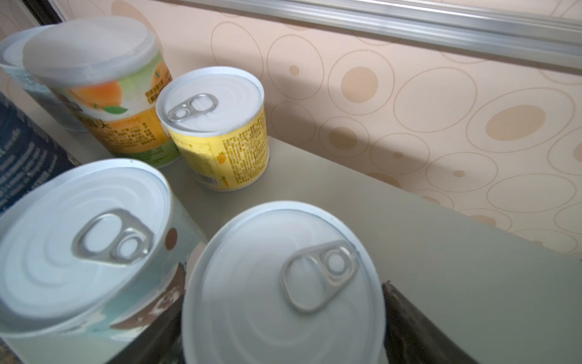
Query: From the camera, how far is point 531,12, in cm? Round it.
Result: 21
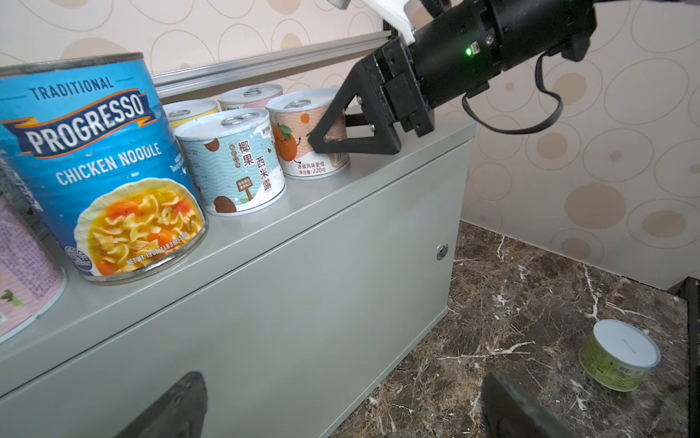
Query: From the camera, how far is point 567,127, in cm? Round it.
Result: 62
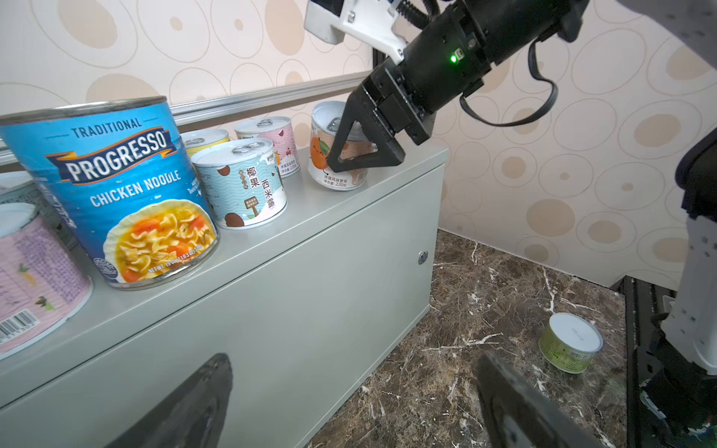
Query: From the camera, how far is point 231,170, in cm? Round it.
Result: 21
